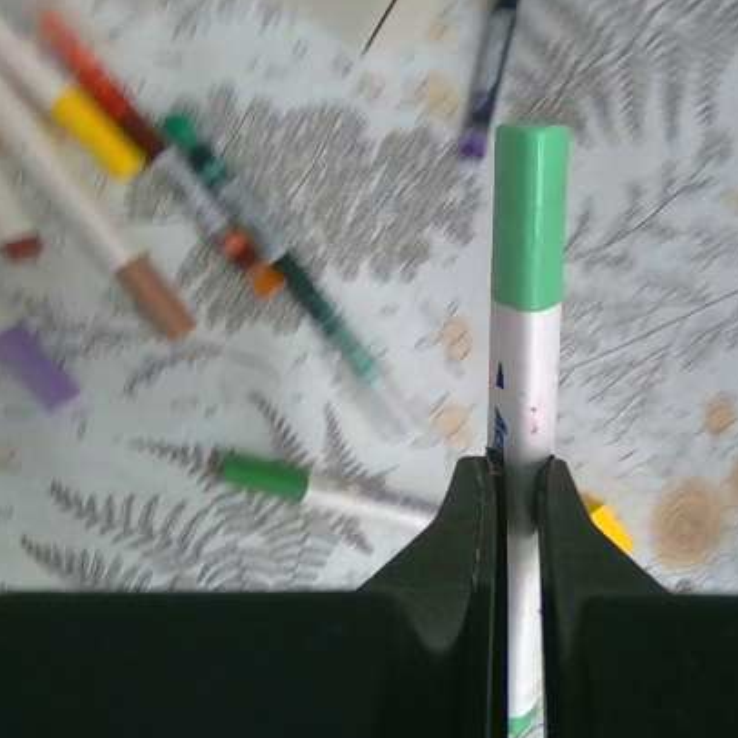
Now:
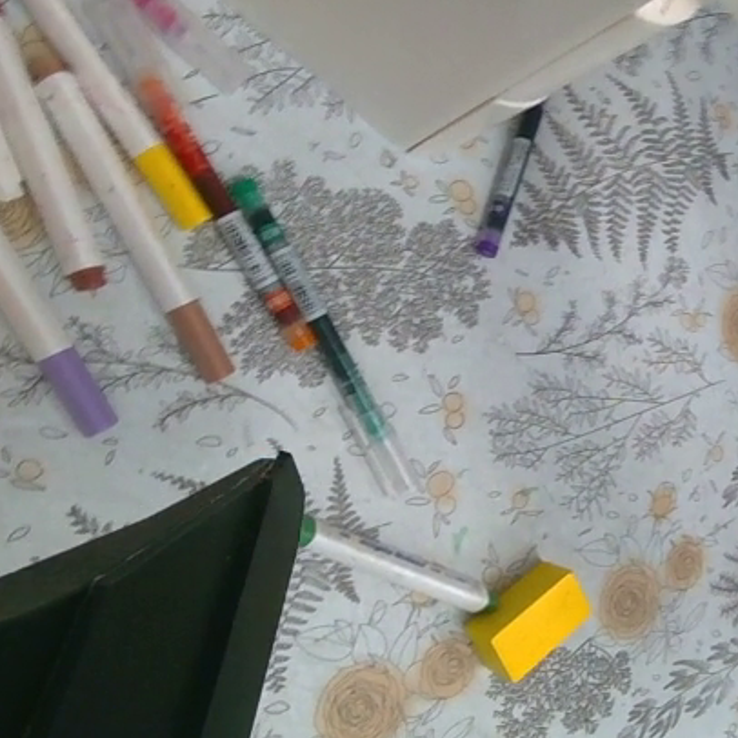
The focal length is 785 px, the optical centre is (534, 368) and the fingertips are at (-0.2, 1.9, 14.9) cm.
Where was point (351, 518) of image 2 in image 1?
[353, 467]
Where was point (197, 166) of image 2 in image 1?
[117, 108]
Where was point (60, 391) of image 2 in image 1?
[16, 370]
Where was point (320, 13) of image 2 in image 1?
out of view
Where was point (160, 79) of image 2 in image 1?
[61, 16]
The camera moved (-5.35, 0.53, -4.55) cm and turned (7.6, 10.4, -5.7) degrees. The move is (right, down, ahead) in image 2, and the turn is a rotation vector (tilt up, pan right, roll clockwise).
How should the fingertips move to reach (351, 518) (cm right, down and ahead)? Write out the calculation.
In image 1: (353, 467)
Lens distortion: small
Without the rotation = (353, 467) rotated by (-7.6, -10.4, 5.7) degrees = (172, 557)
Shift in x = 172 - 351 = -179 px
Pixels from centre = 172 - 534 = -362 px
Depth = (focal length * move right - pixels from centre * move ahead) / shift = (785 * (-5.35) - (-362) * (-4.55)) / (-179) = (-4199.75 - 1647.1) / (-179) = -5846.85 / (-179) = 32.7 cm
Right of the camera = (x - centre x) * depth / focal length = (351 - 534) * 32.7 / 785 = -7.6 cm
Down from the camera = (y - centre y) * depth / focal length = (518 - 368) * 32.7 / 785 = 6.2 cm
Offset = (right, down, depth) - fingertips = (-7.6, 6.2, 32.7) - (-0.2, 1.9, 14.9) = (-7.4, 4.3, 17.8) cm
Would the fingertips close on that exact spot? no
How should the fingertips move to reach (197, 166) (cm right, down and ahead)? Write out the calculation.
In image 1: (117, 108)
Lens distortion: small
Without the rotation = (117, 108) rotated by (-7.6, -10.4, 5.7) degrees = (-38, 146)
Shift in x = -38 - 197 = -235 px
Pixels from centre = -38 - 534 = -572 px
Depth = (focal length * move right - pixels from centre * move ahead) / shift = (785 * (-5.35) - (-572) * (-4.55)) / (-235) = (-4199.75 - 2602.6) / (-235) = -6802.35 / (-235) = 28.9 cm
Right of the camera = (x - centre x) * depth / focal length = (197 - 534) * 28.9 / 785 = -12.4 cm
Down from the camera = (y - centre y) * depth / focal length = (166 - 368) * 28.9 / 785 = -7.4 cm
Offset = (right, down, depth) - fingertips = (-12.4, -7.4, 28.9) - (-0.2, 1.9, 14.9) = (-12.2, -9.3, 14.0) cm
Would the fingertips close on that exact spot? no
